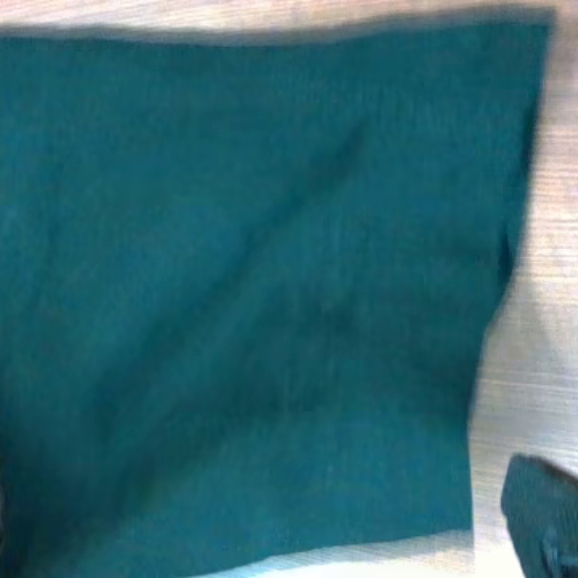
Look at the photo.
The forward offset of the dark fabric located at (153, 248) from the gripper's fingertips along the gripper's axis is 18.9 centimetres.
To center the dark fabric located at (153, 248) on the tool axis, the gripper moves 6.1 centimetres to the left and 2.5 centimetres down.
